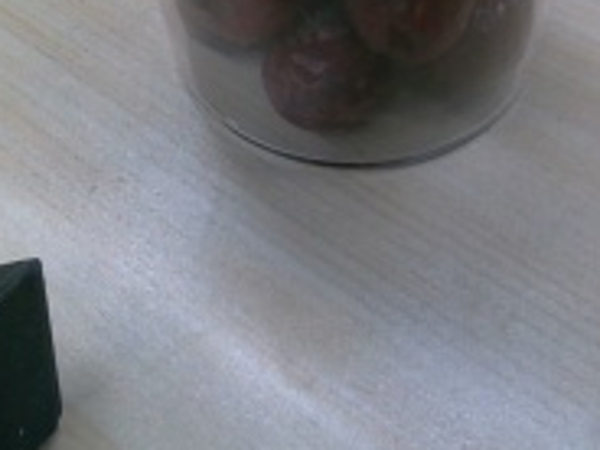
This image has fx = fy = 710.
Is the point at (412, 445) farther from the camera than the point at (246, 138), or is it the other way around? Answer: The point at (246, 138), it's more distant.
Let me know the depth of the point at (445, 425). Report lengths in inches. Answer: The depth is 3.7 in.
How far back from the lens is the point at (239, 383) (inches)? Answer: About 3.9 in from the camera.
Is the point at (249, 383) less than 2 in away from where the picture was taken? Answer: No.
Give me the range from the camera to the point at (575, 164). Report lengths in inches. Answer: Approximately 4.4 in.
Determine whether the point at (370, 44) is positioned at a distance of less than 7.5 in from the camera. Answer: Yes.
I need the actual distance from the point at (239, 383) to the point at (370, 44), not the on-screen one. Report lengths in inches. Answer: approx 1.9 in
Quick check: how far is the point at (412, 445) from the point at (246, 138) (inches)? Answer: I get 2.2 in.
